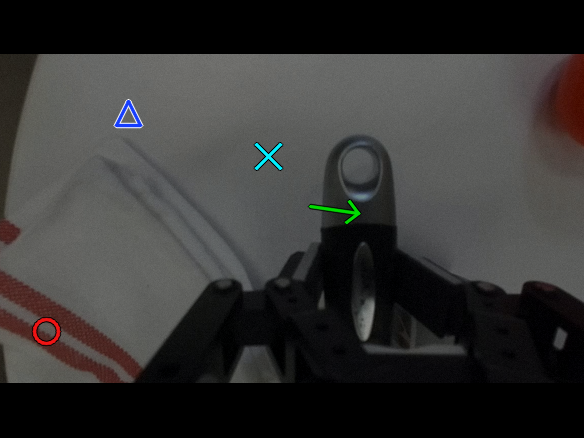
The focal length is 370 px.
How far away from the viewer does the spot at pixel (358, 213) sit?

Depth: 15.1cm.

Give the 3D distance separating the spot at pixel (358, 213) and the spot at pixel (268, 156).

My estimate is 7.8cm.

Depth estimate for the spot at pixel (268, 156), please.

About 21.0cm from the camera.

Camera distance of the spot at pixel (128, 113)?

Somewhere near 20.6cm.

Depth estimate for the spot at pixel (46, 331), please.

19.7cm, roughly.

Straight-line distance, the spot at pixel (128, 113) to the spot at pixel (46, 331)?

They're about 12.7cm apart.

